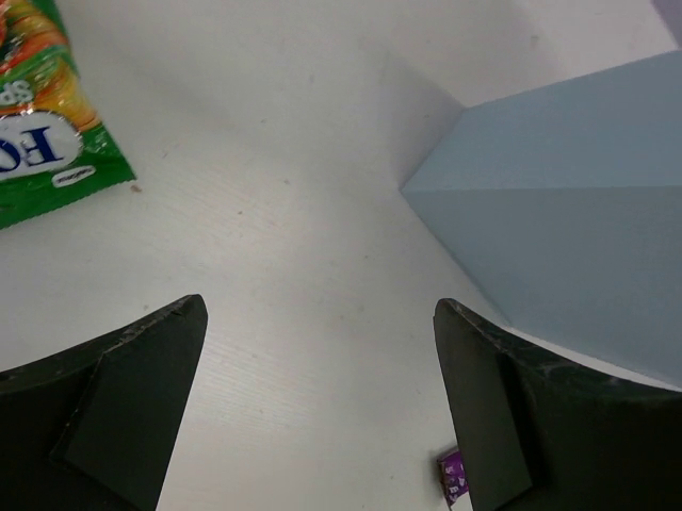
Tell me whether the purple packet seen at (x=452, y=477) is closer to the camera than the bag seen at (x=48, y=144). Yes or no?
no
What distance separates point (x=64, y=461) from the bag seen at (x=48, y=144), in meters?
Estimated: 0.217 m.
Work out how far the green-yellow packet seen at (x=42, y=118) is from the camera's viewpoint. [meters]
It's roughly 0.226 m from the lens.
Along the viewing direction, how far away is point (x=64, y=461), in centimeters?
About 7.4 cm from the camera.
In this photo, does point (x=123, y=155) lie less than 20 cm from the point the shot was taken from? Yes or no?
no
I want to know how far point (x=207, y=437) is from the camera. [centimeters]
31.6 cm, roughly.
